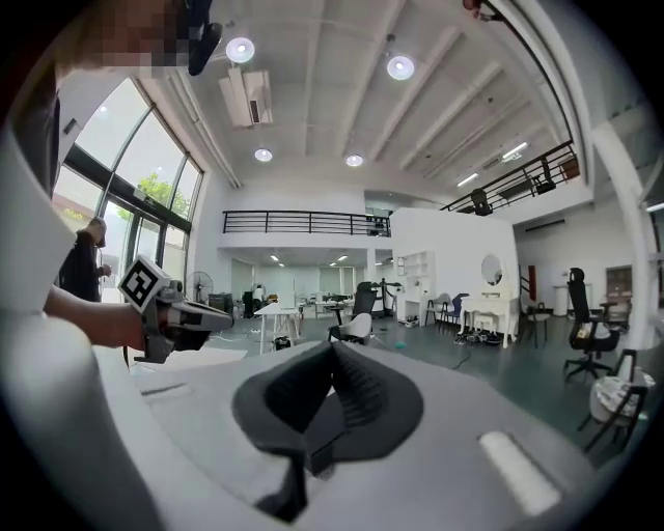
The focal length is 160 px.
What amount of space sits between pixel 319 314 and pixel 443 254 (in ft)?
14.995

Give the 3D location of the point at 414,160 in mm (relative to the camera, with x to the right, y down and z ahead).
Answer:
(3528, -4544, 5599)

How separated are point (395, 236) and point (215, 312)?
5810 mm

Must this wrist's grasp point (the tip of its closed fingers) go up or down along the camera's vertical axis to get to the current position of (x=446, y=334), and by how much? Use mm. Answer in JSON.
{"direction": "down", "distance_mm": 1393}

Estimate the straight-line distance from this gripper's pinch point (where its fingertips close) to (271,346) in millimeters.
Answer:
3050

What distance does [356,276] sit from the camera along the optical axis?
854.1cm

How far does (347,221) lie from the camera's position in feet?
18.417

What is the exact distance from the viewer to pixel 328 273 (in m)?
8.289

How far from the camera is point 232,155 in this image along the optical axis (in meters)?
4.598

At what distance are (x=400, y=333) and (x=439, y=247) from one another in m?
2.335

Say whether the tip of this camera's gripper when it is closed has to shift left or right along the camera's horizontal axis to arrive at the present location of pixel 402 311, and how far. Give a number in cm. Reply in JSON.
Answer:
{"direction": "right", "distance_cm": 194.5}

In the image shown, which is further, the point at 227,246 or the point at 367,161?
the point at 367,161

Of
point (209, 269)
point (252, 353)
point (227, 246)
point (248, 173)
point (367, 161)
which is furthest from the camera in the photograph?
point (367, 161)

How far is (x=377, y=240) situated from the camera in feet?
18.505

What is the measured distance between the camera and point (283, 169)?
535.9 centimetres

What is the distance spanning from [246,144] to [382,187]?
557.4 centimetres

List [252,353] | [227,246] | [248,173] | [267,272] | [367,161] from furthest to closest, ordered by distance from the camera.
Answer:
1. [267,272]
2. [367,161]
3. [248,173]
4. [227,246]
5. [252,353]

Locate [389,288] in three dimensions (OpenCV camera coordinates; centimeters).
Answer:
(194.4, 84.3, 518.6)

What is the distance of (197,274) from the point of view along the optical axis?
134.79 inches

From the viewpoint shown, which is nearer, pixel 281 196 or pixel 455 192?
pixel 281 196

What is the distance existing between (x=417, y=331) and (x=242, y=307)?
18.258 feet

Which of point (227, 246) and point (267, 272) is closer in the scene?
point (227, 246)

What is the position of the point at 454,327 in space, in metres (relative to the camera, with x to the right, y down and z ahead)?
(2.837, 1.465, 2.957)

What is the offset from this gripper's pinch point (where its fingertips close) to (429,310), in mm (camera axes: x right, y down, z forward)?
(2332, 1070, 3264)

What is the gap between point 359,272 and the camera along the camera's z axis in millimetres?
8598

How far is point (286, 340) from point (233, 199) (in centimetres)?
527.4

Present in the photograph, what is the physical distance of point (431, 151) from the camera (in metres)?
4.936
